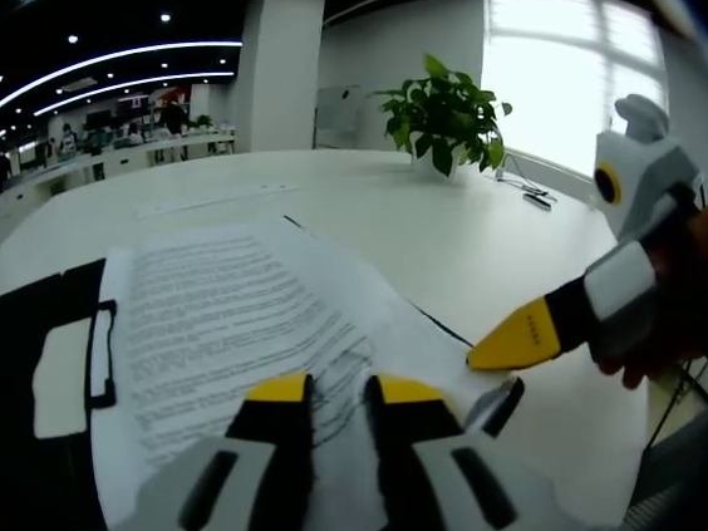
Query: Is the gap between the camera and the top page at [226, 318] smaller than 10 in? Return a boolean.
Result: True
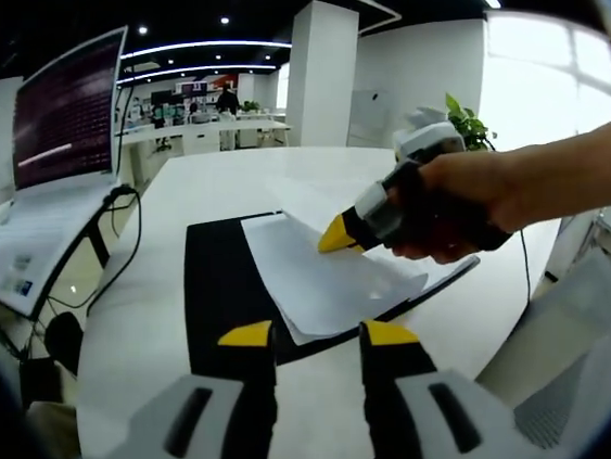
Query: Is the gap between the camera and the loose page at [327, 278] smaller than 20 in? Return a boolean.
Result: True
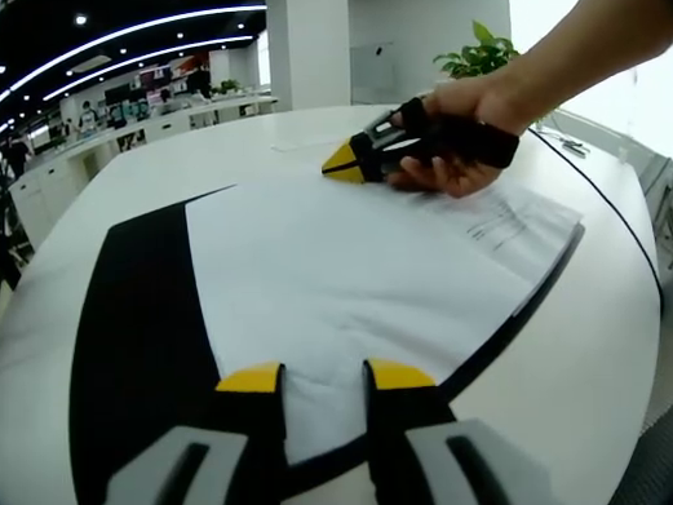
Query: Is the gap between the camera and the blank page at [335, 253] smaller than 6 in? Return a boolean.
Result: False
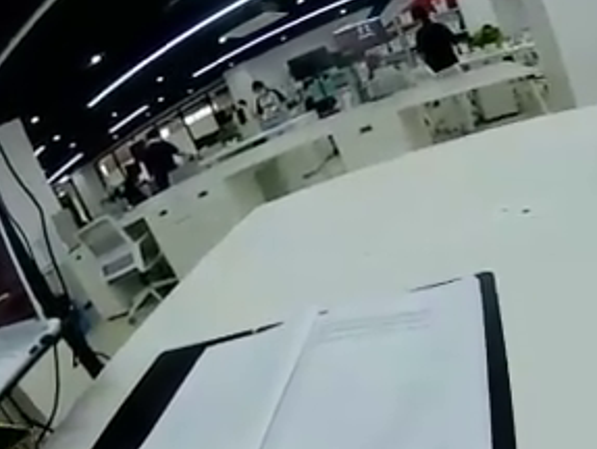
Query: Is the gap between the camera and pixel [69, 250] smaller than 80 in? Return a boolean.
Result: False
